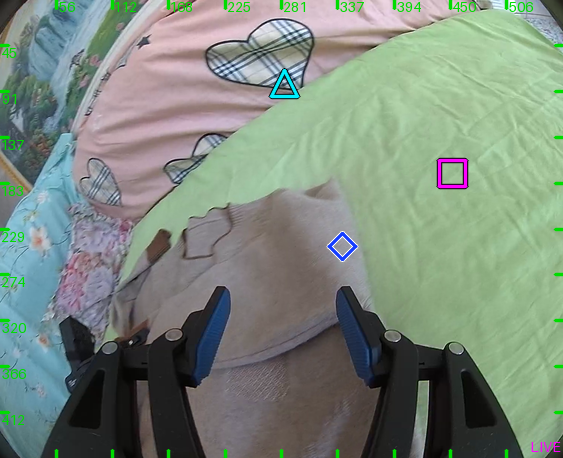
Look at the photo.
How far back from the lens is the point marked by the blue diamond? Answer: 0.196 m
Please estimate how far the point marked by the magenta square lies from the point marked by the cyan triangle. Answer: 0.362 m
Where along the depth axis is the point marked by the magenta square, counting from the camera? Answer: 0.163 m
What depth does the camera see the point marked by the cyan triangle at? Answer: 0.392 m
